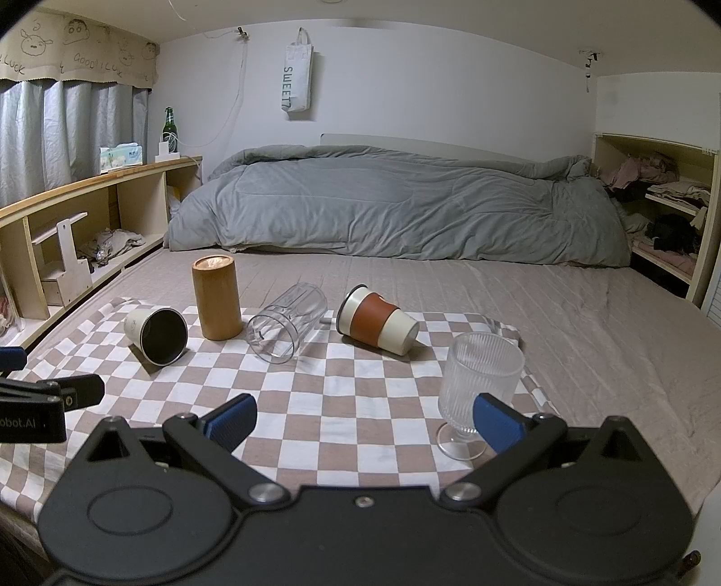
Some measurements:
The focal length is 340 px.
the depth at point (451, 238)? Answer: 1140 mm
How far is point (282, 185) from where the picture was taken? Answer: 1117 mm
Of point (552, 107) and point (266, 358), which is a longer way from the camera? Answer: point (552, 107)
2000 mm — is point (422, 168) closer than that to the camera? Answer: yes
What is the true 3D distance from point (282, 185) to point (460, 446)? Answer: 1067 mm
